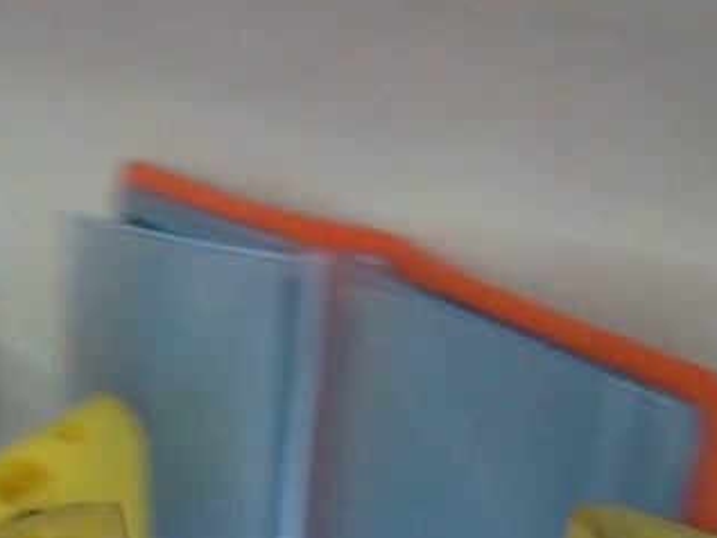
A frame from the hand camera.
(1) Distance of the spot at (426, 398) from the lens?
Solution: 0.17 metres or so.
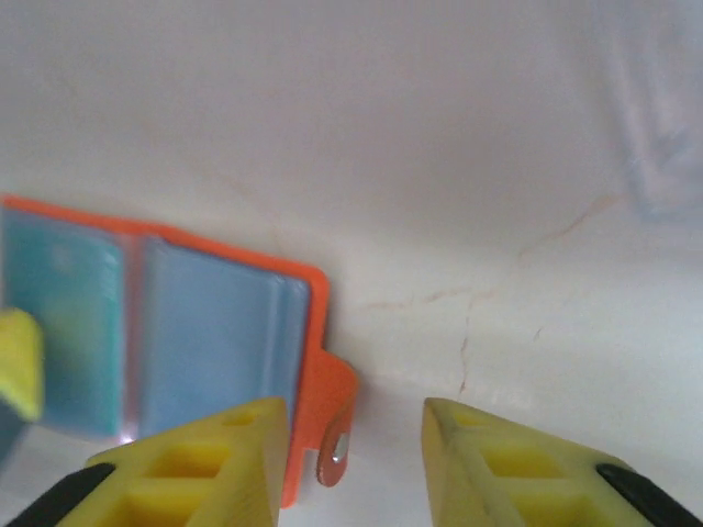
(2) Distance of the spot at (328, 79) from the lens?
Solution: 0.14 metres or so.
